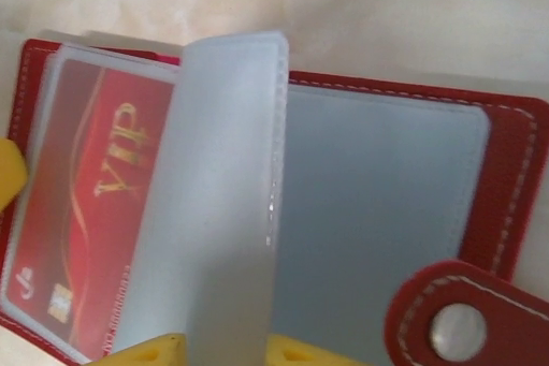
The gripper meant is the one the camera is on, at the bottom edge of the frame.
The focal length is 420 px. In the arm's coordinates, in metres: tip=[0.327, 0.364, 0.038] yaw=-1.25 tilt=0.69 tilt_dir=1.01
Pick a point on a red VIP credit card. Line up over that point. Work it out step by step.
Red VIP credit card: at (85, 211)
Spot straight below the gripper: (222, 354)
Offset right in the image ≈ -0.054 m
Offset up in the image ≈ 0.033 m
Image right, in the arm's axes = (cos(yaw), sin(yaw)) = (cos(-1.25), sin(-1.25)) = (0.315, -0.949)
Image up, in the arm's axes = (-sin(yaw), cos(yaw)) = (0.949, 0.315)
Move = offset right × image right + offset up × image up = -0.054 × (0.315, -0.949) + 0.033 × (0.949, 0.315) = (0.014, 0.062) m
Goal = tip + move = (0.327, 0.364) + (0.014, 0.062) = (0.341, 0.426) m
Length of the move = √(0.014² + 0.062²) = 0.064 m
Lined up before the move (within 0.02 m)? 0.064 ≥ 0.02, so no
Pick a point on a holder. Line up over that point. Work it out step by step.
Holder: at (515, 179)
Spot straight below the gripper: (222, 354)
Offset right in the image ≈ 0.059 m
Offset up in the image ≈ 0.038 m
Image right, in the arm's axes = (cos(yaw), sin(yaw)) = (cos(-1.25), sin(-1.25)) = (0.315, -0.949)
Image up, in the arm's axes = (-sin(yaw), cos(yaw)) = (0.949, 0.315)
Move = offset right × image right + offset up × image up = 0.059 × (0.315, -0.949) + 0.038 × (0.949, 0.315) = (0.055, -0.044) m
Goal = tip + move = (0.327, 0.364) + (0.055, -0.044) = (0.382, 0.320) m
Length of the move = √(0.055² + (-0.044)²) = 0.070 m
Lined up before the move (within 0.02 m)? 0.070 ≥ 0.02, so no
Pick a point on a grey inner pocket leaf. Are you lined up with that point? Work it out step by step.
Grey inner pocket leaf: at (219, 202)
Spot straight below the gripper: (222, 354)
Offset right in the image ≈ 0.001 m
Offset up in the image ≈ 0.034 m
Image right, in the arm's axes = (cos(yaw), sin(yaw)) = (cos(-1.25), sin(-1.25)) = (0.315, -0.949)
Image up, in the arm's axes = (-sin(yaw), cos(yaw)) = (0.949, 0.315)
Move = offset right × image right + offset up × image up = 0.001 × (0.315, -0.949) + 0.034 × (0.949, 0.315) = (0.033, 0.010) m
Goal = tip + move = (0.327, 0.364) + (0.033, 0.010) = (0.360, 0.374) m
Length of the move = √(0.033² + 0.010²) = 0.034 m
Lined up (within 0.02 m)? 0.034 ≥ 0.02, so no
